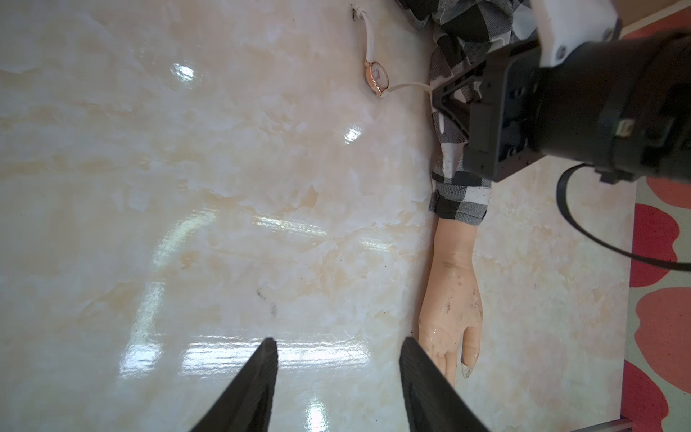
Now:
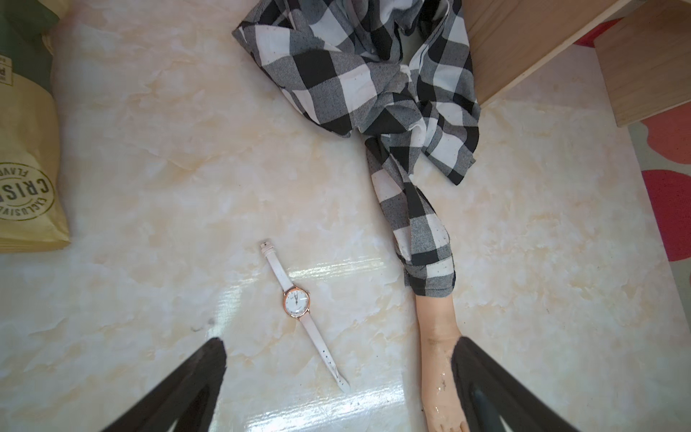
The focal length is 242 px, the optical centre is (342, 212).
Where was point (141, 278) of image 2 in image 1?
[152, 68]
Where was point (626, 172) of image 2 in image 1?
[624, 195]
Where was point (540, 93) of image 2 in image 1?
hidden
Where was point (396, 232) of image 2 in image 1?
[444, 145]
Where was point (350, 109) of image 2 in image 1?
out of view
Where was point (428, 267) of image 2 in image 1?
[468, 189]
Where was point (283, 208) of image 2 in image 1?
[334, 72]
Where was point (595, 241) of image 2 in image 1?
[586, 242]
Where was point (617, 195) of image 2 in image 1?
[613, 211]
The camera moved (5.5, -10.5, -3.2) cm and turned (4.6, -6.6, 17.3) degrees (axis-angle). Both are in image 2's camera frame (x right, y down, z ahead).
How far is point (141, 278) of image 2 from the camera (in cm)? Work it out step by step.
Match in image 1: (152, 68)
Lens distortion: small, but non-square pixels can throw off triangulation
Depth ≈ 24.2 cm
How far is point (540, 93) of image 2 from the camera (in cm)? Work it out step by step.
Match in image 1: hidden, so can't triangulate
Depth ≈ 44.4 cm
